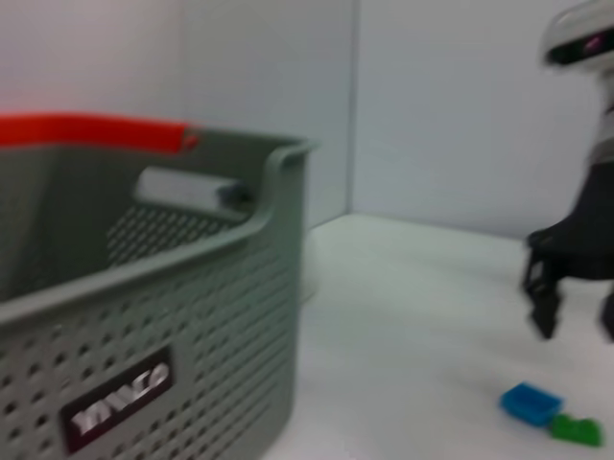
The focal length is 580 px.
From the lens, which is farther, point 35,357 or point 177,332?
point 177,332

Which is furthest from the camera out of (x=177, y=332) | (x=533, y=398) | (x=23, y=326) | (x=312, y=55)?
(x=312, y=55)

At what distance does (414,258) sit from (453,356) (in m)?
0.273

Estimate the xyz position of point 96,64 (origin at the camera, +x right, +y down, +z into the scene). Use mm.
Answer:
(-177, -147, 511)

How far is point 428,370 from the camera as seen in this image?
477 mm

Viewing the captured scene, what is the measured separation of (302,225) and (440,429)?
0.173 m

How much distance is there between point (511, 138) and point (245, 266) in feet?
2.128

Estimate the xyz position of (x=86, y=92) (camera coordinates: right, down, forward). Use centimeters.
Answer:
(-18.4, -12.2, 50.7)

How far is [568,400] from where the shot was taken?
44.2 centimetres

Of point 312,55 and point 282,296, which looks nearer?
point 282,296

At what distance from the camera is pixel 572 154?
80.7cm

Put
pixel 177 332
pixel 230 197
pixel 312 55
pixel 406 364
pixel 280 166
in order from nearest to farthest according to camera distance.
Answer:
1. pixel 177 332
2. pixel 280 166
3. pixel 406 364
4. pixel 230 197
5. pixel 312 55

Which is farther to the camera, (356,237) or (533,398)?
(356,237)

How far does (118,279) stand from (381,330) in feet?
1.211

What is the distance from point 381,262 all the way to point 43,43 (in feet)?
1.485

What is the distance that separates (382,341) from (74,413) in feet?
1.136

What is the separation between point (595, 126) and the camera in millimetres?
784

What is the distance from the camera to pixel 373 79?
36.03 inches

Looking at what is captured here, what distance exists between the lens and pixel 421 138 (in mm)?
902

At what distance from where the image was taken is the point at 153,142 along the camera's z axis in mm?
446

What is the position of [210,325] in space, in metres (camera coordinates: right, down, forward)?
(-0.044, 0.044, 0.282)

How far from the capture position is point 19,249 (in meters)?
0.459

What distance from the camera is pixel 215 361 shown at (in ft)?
0.952
